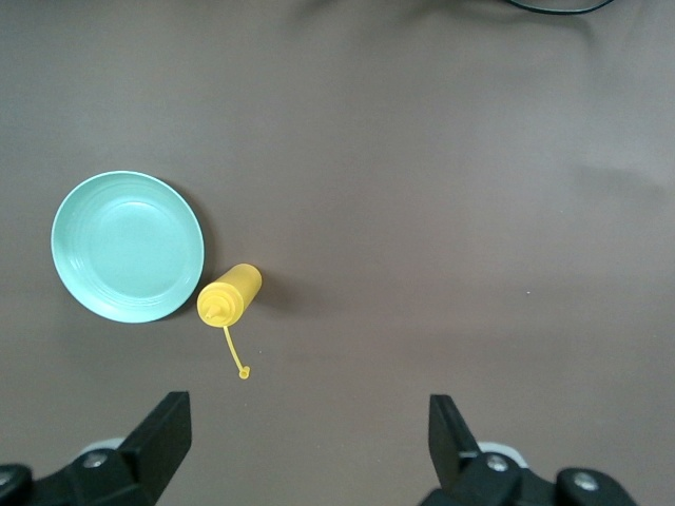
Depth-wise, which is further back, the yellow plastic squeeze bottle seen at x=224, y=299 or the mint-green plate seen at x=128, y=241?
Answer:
mint-green plate
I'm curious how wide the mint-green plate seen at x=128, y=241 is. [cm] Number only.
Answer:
20.1
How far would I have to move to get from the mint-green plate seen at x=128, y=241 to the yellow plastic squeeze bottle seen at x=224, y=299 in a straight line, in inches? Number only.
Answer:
8.9
